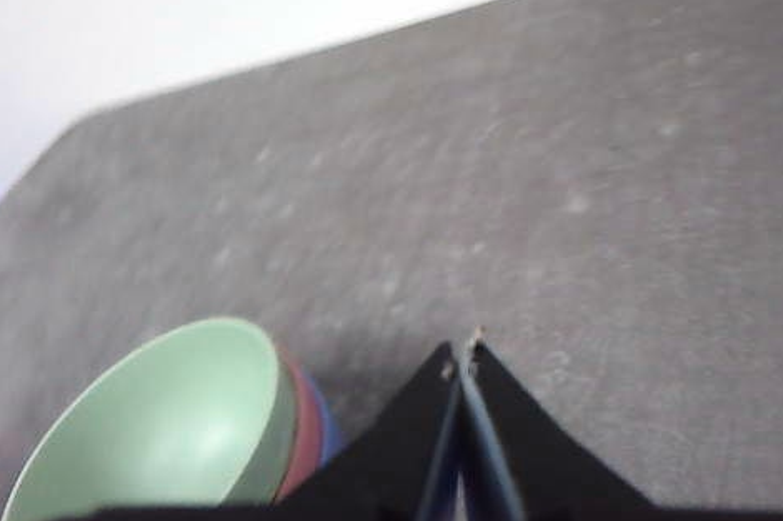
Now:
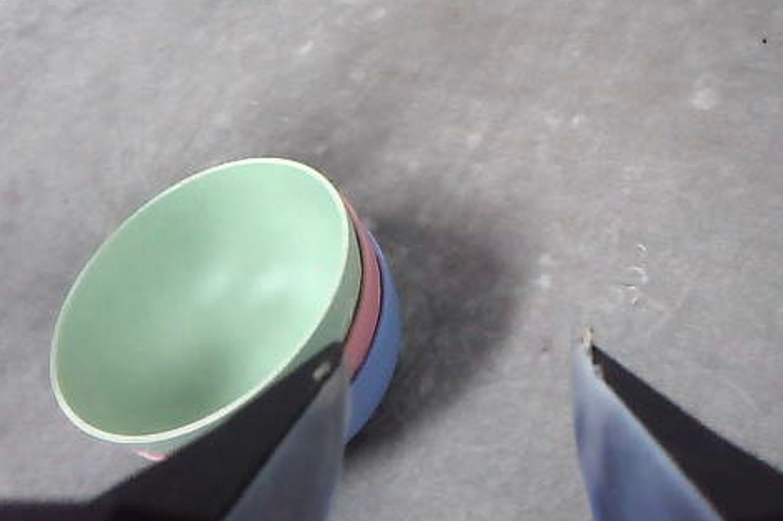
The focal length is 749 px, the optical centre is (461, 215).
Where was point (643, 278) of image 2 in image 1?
[565, 360]
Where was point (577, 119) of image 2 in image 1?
[476, 246]
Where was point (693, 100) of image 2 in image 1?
[570, 207]
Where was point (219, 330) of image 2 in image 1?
hidden
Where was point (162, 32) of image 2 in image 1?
[84, 278]
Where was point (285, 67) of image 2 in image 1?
[206, 276]
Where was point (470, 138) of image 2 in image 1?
[387, 288]
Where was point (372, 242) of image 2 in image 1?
[304, 379]
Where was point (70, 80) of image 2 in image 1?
out of view
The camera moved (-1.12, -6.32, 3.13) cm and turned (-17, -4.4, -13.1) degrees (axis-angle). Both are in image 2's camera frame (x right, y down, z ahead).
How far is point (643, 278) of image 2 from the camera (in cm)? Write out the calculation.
Match in image 1: (565, 360)
Lens distortion: small
Without the rotation = (565, 360) rotated by (17, 4.4, 13.1) degrees = (612, 164)
Disparity in y = 164 - 278 = -114 px
Pixels from centre = 164 - 215 = -51 px
Depth = (focal length * move down - pixels from centre * move ahead) / disparity = (749 * (-6.32) - (-51) * 3.13) / (-114) = (-4733.68 - (-159.63)) / (-114) = -4574.05 / (-114) = 40.1 cm
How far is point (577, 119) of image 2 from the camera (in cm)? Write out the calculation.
Match in image 1: (476, 246)
Lens distortion: small
Without the rotation = (476, 246) rotated by (17, 4.4, 13.1) degrees = (553, 31)
Disparity in y = 31 - 119 = -88 px
Pixels from centre = 31 - 215 = -184 px
Depth = (focal length * move down - pixels from centre * move ahead) / disparity = (749 * (-6.32) - (-184) * 3.13) / (-88) = (-4733.68 - (-575.92)) / (-88) = -4157.76 / (-88) = 47.2 cm
